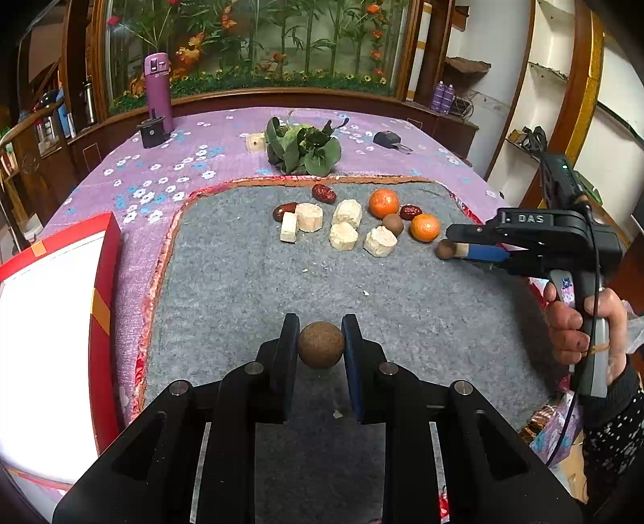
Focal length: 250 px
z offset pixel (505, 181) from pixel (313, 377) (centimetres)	99
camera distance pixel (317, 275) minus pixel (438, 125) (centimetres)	-106
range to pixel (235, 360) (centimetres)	15
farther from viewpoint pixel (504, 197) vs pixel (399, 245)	pixel (504, 197)
